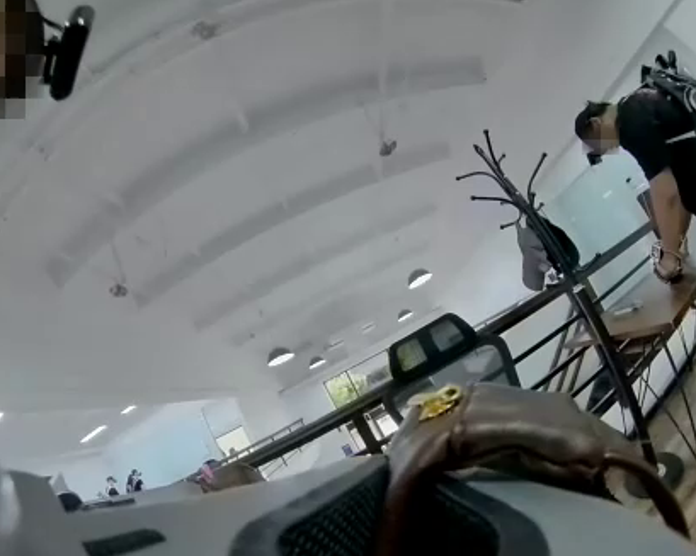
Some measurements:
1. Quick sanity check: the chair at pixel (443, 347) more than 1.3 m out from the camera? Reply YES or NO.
NO
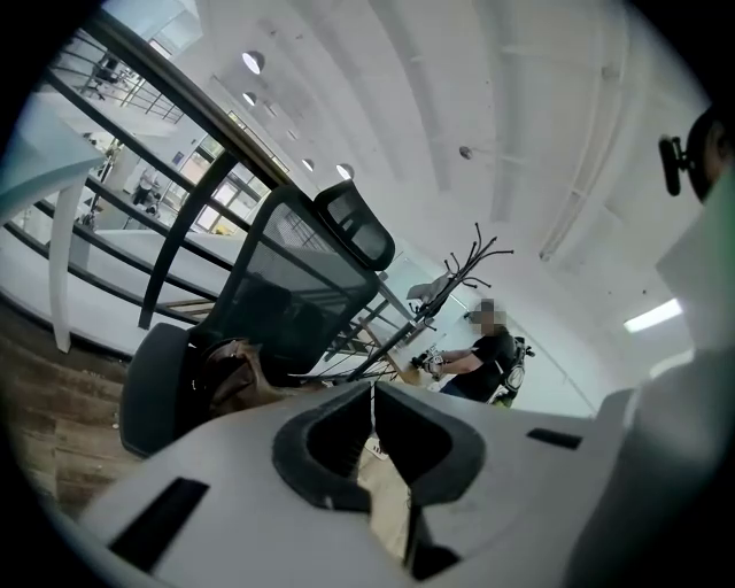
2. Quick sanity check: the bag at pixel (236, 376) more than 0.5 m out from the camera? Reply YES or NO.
NO
